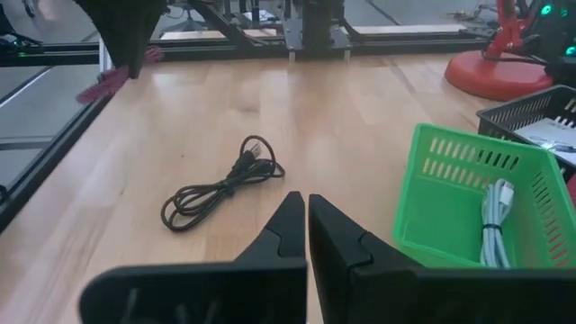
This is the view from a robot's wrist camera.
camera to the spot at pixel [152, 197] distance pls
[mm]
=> 292 mm.
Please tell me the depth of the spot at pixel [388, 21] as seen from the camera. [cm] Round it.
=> 333 cm.
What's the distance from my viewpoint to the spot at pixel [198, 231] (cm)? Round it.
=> 26 cm.
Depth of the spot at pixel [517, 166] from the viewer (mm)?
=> 267 mm.
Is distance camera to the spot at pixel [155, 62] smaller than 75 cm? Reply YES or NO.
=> YES.
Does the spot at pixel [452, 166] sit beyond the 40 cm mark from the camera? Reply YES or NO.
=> NO.
